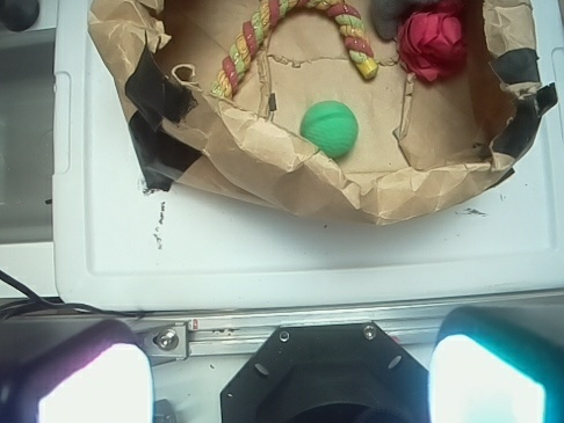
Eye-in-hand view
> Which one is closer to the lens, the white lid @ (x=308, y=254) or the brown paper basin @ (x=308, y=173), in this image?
brown paper basin
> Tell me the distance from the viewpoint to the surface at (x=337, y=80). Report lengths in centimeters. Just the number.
28.9
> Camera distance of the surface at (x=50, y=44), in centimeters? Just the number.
30.1
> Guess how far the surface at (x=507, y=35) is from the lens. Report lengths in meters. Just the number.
0.189
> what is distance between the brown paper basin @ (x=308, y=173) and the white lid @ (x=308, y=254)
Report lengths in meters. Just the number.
0.118
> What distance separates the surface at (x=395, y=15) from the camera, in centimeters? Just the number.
26.8
